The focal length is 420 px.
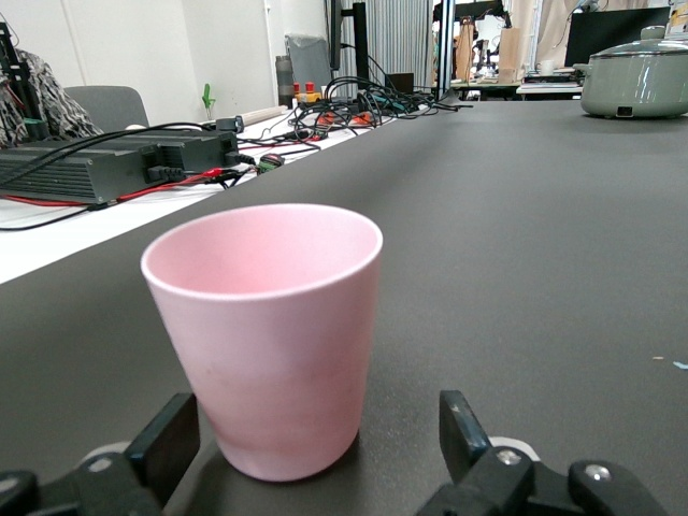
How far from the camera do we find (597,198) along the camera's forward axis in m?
0.43

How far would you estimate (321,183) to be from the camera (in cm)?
53.6

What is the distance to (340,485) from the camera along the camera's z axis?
0.476 ft

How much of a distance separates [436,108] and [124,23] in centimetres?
188.0

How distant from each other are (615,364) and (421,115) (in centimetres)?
113.9

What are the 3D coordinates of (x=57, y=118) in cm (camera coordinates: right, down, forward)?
(-95.7, -47.5, 136.2)

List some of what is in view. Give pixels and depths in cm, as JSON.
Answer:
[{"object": "cup", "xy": [262, 334], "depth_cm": 10.7}]

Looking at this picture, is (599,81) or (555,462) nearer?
(555,462)

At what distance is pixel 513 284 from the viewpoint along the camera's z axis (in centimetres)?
27.2

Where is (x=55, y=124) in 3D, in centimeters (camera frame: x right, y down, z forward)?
(-96.8, -45.9, 136.8)

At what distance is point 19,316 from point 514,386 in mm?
294

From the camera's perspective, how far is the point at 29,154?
1.738 ft

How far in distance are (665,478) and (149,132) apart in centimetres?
73.6

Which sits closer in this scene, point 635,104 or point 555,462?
point 555,462

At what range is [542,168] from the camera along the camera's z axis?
0.56 m

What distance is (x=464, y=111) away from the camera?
1.28m

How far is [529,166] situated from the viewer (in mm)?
575

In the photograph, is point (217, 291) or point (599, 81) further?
point (599, 81)
